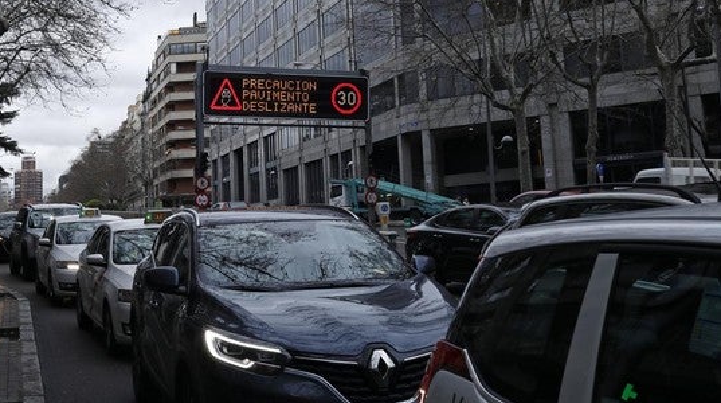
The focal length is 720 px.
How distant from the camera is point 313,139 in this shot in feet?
213

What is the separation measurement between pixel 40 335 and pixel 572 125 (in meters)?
37.2

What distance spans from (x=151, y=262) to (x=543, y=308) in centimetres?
529

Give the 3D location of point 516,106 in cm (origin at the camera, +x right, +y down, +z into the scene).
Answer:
(520, -316, 2405)

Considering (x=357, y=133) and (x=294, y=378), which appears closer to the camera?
(x=294, y=378)

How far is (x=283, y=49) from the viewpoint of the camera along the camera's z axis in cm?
6670

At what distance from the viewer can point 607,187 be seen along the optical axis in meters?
4.60

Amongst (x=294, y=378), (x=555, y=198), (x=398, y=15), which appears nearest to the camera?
(x=294, y=378)

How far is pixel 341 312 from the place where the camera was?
4.39m

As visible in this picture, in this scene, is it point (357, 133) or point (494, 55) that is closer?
point (494, 55)

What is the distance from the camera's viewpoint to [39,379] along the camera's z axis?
23.9ft

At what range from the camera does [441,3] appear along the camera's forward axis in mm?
25890

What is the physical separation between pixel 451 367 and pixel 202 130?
22556mm

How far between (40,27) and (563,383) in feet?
67.9

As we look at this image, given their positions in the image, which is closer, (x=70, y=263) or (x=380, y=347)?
(x=380, y=347)

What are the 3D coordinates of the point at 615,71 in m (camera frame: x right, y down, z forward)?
(13.97, -7.10, 39.46)

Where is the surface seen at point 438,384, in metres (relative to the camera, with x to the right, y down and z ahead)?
(0.27, 0.64, 2.51)

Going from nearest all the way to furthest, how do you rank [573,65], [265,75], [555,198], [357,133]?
[555,198] < [265,75] < [573,65] < [357,133]

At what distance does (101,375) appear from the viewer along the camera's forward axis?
7966mm

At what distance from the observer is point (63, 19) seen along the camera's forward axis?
18401mm

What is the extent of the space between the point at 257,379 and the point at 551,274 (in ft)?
7.40

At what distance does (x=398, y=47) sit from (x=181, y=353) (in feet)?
130

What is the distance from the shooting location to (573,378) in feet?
6.17
